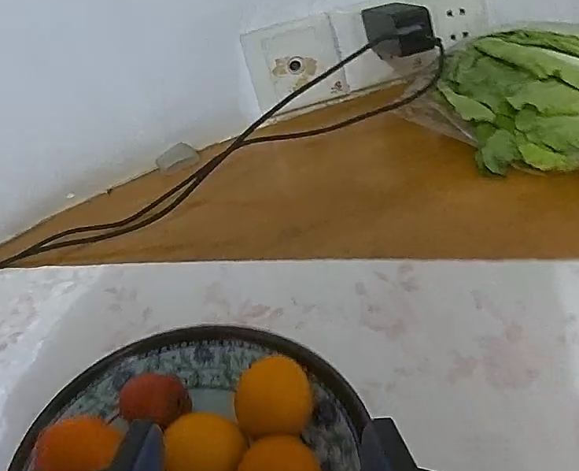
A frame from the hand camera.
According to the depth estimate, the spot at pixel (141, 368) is 9.1 in from the camera.
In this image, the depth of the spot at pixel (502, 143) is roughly 12.8 in.
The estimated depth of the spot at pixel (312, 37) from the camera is 17.2 in.
